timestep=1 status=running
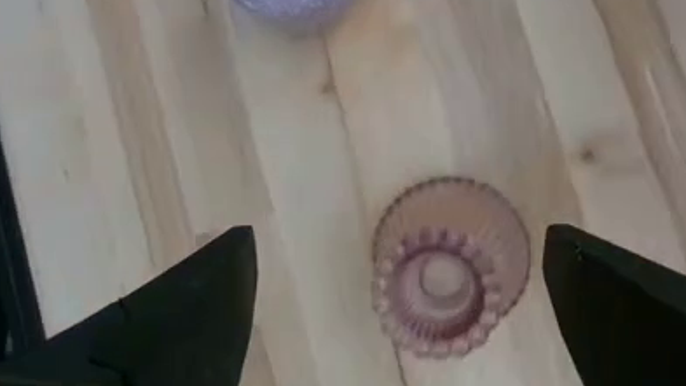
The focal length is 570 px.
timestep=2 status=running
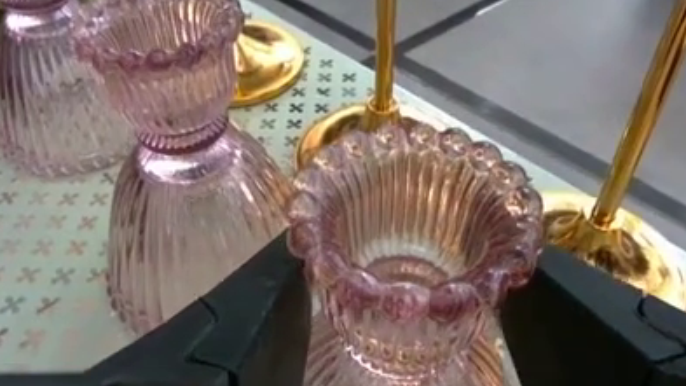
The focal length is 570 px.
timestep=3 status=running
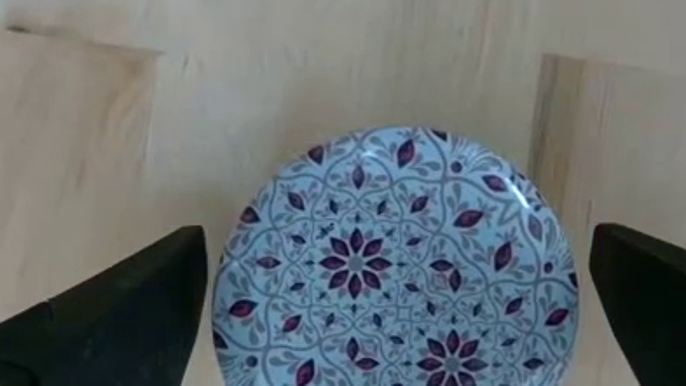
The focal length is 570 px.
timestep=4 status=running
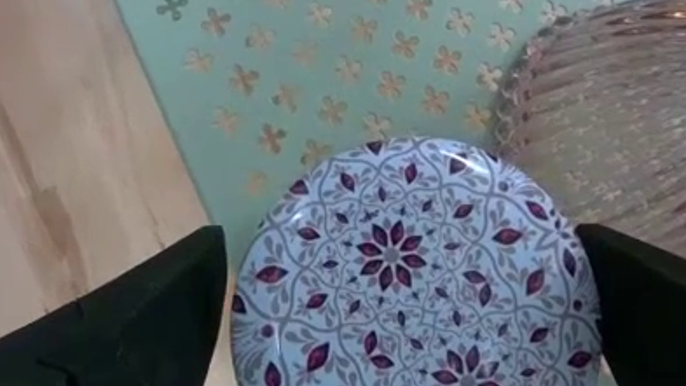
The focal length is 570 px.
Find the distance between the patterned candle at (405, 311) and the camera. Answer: 88 mm
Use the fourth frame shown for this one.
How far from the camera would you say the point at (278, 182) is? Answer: 132 mm
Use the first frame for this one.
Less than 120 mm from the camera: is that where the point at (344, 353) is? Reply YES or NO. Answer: NO
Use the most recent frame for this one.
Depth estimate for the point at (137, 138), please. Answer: 268 mm
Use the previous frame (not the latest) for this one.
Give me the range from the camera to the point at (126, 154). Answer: 128 mm
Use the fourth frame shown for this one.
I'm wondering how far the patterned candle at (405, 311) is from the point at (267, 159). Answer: 58 mm
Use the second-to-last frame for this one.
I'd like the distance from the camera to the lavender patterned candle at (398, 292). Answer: 90 mm
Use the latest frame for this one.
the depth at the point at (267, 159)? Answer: 132 mm
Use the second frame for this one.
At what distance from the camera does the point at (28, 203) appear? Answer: 211 mm
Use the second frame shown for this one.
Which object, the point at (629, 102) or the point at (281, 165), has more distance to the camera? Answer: the point at (629, 102)
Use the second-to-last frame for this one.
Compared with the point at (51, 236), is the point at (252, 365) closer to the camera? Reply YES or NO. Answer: YES
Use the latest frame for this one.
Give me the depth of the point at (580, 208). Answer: 122 mm
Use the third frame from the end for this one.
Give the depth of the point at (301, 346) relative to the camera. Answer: 93 mm
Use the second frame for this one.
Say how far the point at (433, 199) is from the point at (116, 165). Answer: 161 mm
